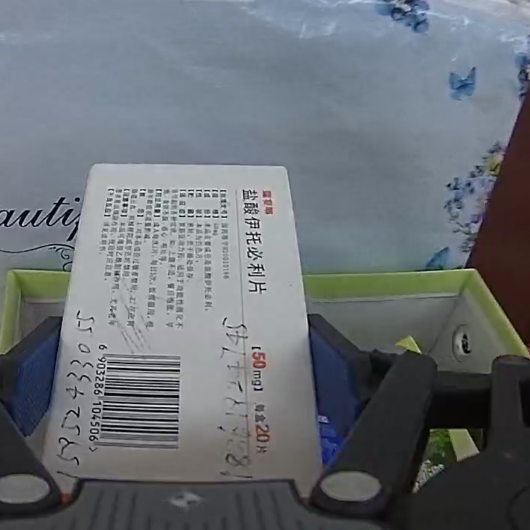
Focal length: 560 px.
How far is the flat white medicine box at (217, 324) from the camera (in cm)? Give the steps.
Actual size ≈ 6.3 cm
Edge pixels: (63, 314), (308, 331)
Size in pixels = √((308 − 63)² + (331 − 314)²) = 246 px
Depth = focal length × actual size / size in pixels = 560 × 6.3 / 246 = 14.3 cm
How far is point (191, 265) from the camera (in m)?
0.15
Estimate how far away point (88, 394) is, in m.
0.13
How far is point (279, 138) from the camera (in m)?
0.27
